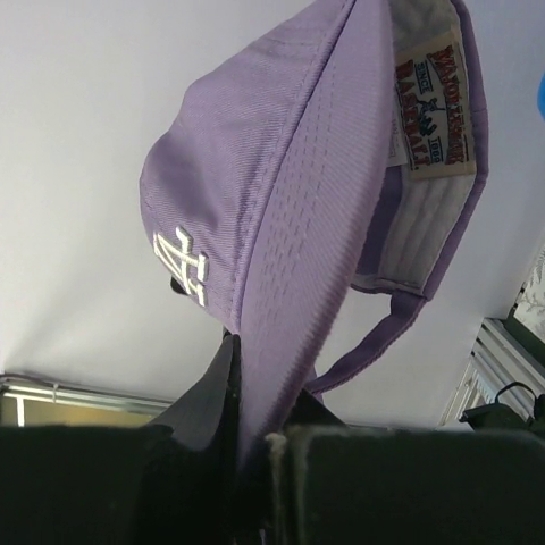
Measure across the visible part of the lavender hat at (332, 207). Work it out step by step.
True size ≈ 11.0 cm
Opposite edges: (223, 63), (415, 316)
Size in pixels = √((415 − 223)² + (316 − 63)²) = 318 px
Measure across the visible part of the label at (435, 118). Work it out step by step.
True size ≈ 4.3 cm
Opposite edges: (425, 42), (443, 176)
Size in pixels = √((443 − 425)² + (176 − 42)²) = 135 px
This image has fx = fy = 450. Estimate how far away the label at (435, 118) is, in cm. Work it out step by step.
Depth = focal length × true size / size in pixels = 450 × 4.3 / 135 = 14.3 cm
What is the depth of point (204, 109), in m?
0.158
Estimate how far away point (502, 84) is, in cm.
67.3
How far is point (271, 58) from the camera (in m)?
0.129
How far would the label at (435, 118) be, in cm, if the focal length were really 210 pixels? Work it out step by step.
Depth = focal length × true size / size in pixels = 210 × 4.3 / 135 = 6.7 cm
